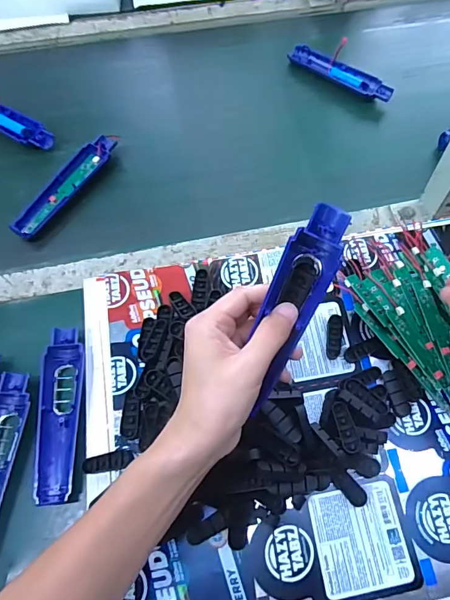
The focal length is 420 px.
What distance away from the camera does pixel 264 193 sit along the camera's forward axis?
0.587 meters

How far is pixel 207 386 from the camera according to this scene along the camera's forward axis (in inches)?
11.43

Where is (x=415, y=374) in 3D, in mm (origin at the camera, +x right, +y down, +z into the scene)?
(197, 77, 410)

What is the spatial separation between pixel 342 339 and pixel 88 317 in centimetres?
28.5

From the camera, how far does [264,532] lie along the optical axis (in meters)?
0.377

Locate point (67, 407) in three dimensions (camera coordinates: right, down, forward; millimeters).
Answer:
(-158, 111, 456)

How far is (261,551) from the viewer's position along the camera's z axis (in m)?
0.371

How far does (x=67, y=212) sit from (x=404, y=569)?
0.544m

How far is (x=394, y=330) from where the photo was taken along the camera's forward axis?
427 mm

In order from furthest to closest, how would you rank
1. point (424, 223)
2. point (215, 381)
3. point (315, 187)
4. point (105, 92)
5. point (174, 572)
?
point (105, 92)
point (315, 187)
point (424, 223)
point (174, 572)
point (215, 381)

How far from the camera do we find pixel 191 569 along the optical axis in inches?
14.67

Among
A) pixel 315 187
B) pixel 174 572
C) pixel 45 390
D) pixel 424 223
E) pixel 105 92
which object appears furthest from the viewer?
pixel 105 92

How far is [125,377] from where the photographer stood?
45.8 centimetres

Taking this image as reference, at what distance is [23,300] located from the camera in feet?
1.710

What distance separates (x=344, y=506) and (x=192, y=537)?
0.464 ft

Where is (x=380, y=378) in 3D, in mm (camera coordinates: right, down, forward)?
(164, 83, 423)

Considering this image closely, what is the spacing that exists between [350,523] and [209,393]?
0.207 metres

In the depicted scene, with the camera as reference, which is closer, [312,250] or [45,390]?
[312,250]

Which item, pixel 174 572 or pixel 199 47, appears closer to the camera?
pixel 174 572

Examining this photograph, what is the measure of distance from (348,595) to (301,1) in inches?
33.26

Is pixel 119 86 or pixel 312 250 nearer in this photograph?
pixel 312 250

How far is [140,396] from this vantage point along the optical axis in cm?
42.4

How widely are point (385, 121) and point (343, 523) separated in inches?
21.27
